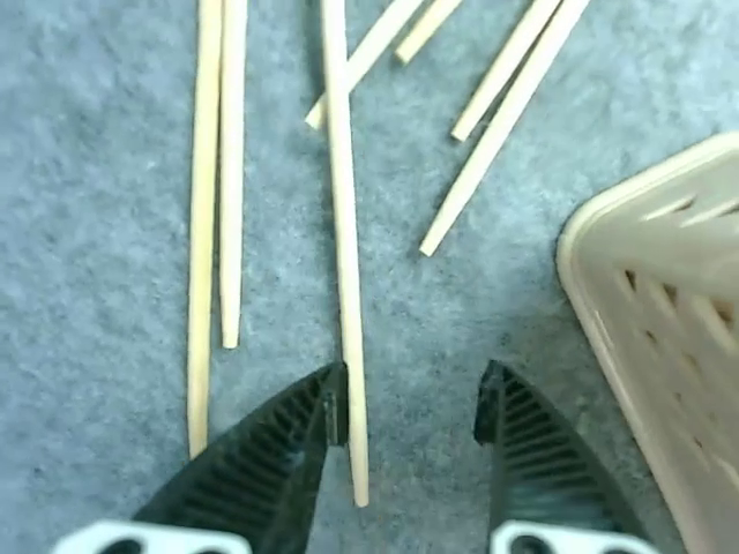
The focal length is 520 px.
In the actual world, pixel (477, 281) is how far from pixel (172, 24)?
10.6 centimetres
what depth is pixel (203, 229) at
14.0 centimetres
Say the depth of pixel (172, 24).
13.2 centimetres
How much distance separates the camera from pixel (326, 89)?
13.7 centimetres
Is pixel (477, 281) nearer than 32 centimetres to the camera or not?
yes
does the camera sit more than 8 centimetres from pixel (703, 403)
yes
